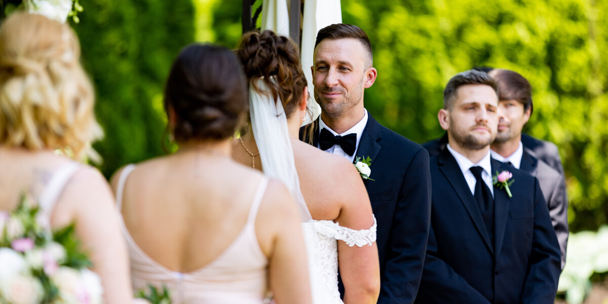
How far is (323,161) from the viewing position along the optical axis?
8.29 feet

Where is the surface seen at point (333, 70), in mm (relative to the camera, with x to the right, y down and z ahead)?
(168, -460, 3340)

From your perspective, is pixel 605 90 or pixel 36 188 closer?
pixel 36 188

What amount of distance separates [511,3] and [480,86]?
3.46 metres

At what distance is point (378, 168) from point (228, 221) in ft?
4.82

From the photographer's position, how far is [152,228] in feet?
6.40

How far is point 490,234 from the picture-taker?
12.1 ft

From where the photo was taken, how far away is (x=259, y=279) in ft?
6.61

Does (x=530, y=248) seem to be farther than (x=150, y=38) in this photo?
No

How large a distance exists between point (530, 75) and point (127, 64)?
4660 millimetres

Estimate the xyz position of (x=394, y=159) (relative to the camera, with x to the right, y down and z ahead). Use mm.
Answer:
(494, 40, 3225)

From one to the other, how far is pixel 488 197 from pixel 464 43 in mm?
3627

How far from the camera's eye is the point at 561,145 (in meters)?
7.41

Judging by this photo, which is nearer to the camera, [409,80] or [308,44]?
[308,44]

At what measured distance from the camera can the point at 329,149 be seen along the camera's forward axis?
131 inches

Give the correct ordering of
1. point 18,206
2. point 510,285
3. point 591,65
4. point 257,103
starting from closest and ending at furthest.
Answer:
point 18,206
point 257,103
point 510,285
point 591,65

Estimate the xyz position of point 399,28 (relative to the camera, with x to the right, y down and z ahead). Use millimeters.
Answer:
(1073, -1386, 6625)

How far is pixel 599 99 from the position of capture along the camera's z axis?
297 inches

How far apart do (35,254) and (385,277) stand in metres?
1.90

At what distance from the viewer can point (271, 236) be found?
76.5 inches

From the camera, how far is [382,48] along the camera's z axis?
6.65m

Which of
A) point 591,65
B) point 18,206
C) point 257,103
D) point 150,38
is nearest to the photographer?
point 18,206

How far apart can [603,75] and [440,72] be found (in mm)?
2486
